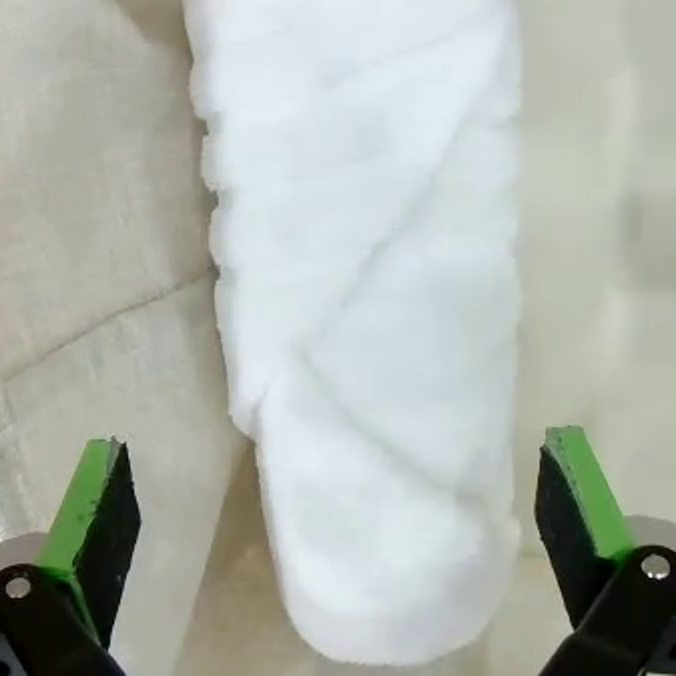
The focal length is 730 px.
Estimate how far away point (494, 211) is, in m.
0.177
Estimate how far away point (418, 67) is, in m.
0.157
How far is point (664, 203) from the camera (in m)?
0.210
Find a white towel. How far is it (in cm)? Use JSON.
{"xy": [368, 279], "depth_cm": 17.5}
